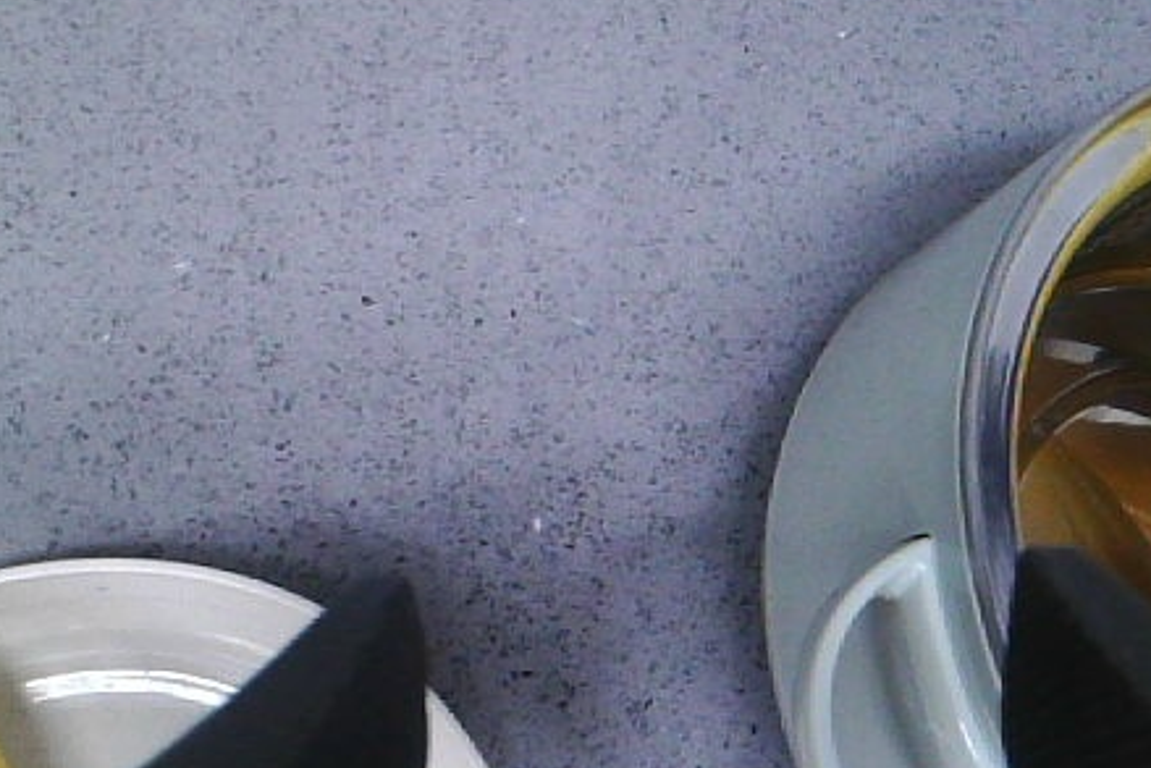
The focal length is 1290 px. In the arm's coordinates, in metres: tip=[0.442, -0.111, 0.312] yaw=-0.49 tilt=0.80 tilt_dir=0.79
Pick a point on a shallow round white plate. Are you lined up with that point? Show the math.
Shallow round white plate: at (90, 659)
Where the gripper would land if it went straight down: (424, 765)
Offset right in the picture ≈ -0.079 m
Offset up in the picture ≈ 0.021 m
Picture right, in the arm's axes = (cos(yaw), sin(yaw)) = (cos(-0.49), sin(-0.49)) = (0.882, -0.471)
Picture up, in the arm's axes = (-sin(yaw), cos(yaw)) = (0.471, 0.882)
Move = offset right · picture right + offset up · picture up = -0.079 · (0.882, -0.471) + 0.021 · (0.471, 0.882) = (-0.060, 0.056) m
Target = tip + move = (0.442, -0.111) + (-0.060, 0.056) = (0.382, -0.055) m
Distance to move = √((-0.060)² + 0.056²) = 0.082 m
Lined up (within 0.02 m)? 0.082 ≥ 0.02, so no
